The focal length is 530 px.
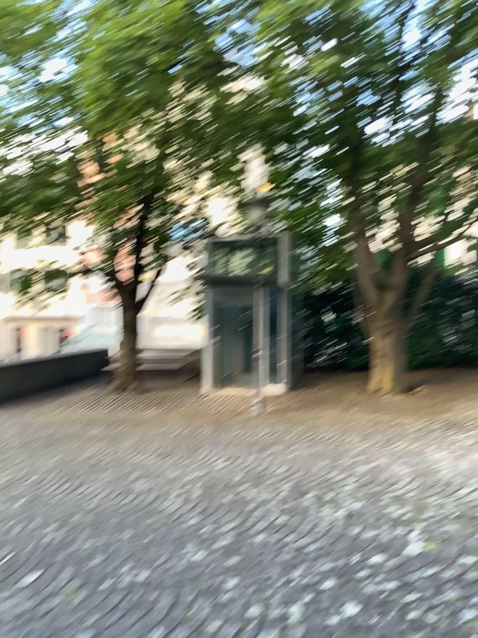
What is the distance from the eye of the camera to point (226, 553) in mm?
3221

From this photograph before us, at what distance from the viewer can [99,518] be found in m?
3.91

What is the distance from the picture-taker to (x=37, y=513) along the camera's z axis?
4.10m

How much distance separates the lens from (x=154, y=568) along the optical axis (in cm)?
308

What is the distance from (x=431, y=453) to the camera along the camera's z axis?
15.3 ft

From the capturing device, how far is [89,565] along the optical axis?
10.4ft

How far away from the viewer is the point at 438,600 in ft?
8.18

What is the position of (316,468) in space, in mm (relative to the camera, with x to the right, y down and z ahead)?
(678, 1356, 4582)

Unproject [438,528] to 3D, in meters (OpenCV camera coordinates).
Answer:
(1.26, 1.36, 3.32)

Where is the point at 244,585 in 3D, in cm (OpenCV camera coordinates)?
(3, 144, 278)

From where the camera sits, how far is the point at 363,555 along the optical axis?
3084 millimetres

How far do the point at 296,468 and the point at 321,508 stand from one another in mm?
815

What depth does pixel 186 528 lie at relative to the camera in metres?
3.65

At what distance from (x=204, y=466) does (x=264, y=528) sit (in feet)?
4.50
